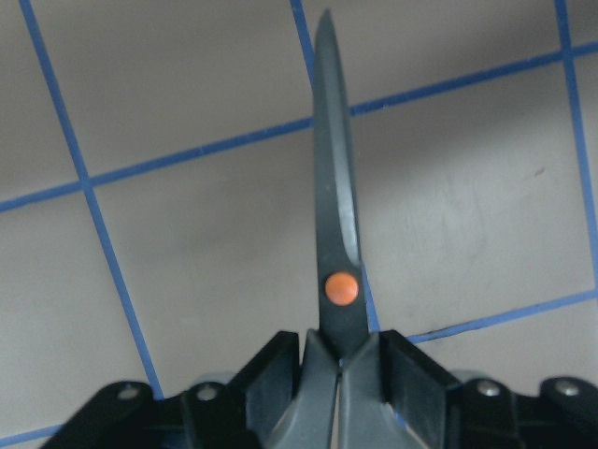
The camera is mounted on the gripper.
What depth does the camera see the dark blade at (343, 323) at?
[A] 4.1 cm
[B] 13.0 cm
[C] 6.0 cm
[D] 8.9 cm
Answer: [B]
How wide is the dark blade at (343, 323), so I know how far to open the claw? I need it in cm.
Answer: 1.2 cm
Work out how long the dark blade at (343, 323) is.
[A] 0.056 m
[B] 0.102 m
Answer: [B]
